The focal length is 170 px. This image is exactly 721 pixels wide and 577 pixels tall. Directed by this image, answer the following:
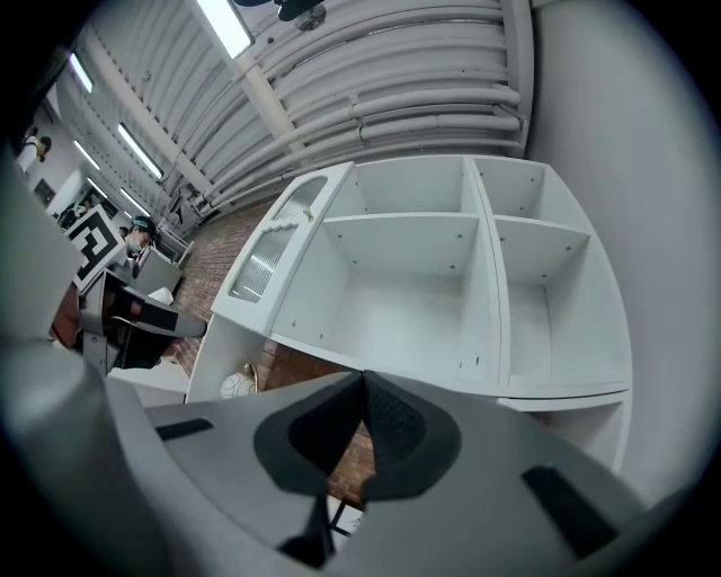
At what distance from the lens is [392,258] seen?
512 millimetres

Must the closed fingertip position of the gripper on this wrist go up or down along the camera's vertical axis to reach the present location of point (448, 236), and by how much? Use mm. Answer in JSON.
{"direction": "up", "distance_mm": 178}

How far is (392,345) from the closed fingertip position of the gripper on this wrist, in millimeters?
392

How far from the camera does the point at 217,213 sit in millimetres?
2170

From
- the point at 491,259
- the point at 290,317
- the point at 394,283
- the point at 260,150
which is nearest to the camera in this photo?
the point at 491,259

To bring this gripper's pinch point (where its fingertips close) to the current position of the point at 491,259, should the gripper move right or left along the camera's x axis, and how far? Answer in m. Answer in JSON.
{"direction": "right", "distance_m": 0.230}

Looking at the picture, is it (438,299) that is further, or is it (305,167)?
(305,167)

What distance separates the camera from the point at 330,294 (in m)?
0.512

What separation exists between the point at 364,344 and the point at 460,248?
376mm

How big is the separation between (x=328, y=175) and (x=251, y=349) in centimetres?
71.0

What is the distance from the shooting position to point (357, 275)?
2.027 feet

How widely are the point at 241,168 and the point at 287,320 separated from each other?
1.882m

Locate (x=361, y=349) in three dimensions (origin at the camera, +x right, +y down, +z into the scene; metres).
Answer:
(-0.008, 0.182, 0.493)

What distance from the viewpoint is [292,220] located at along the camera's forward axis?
467 millimetres

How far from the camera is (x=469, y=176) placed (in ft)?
1.238

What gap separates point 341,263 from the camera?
55.7cm

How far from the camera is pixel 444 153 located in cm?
93.3

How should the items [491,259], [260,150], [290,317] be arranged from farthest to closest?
1. [260,150]
2. [290,317]
3. [491,259]

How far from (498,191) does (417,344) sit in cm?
59.8

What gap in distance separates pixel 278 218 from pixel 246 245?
0.479 feet

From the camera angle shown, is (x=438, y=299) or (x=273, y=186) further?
(x=273, y=186)

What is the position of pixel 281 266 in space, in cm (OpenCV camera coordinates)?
(-19.5, -5.3, 37.7)

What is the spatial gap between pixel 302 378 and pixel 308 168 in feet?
4.960

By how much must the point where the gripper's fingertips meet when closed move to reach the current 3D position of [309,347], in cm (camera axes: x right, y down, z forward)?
(-8.8, 4.9, 17.4)

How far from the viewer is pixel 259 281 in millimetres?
396

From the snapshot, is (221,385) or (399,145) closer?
(221,385)

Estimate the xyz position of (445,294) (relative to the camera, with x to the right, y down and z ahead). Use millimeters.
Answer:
(248, 18, 489)
